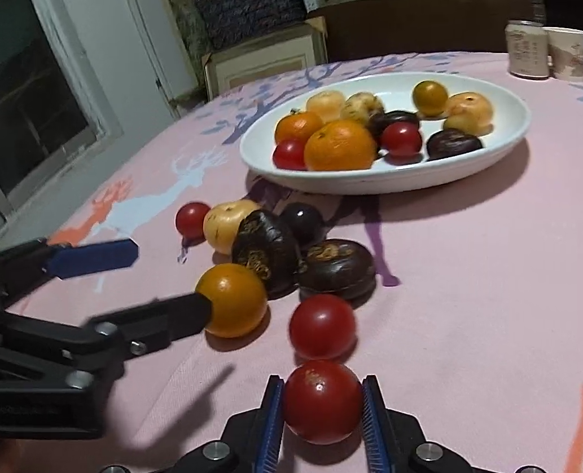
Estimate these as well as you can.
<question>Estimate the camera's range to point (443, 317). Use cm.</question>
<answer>approx. 14.8cm</answer>
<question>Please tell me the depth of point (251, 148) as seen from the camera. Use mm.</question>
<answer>approx. 307mm</answer>
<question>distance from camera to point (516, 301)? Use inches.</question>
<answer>approx. 5.5in</answer>
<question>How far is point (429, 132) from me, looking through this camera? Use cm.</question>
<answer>approx. 29.0cm</answer>
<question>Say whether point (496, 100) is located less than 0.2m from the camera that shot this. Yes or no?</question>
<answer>no</answer>
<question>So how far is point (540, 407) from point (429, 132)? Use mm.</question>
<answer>approx. 254mm</answer>
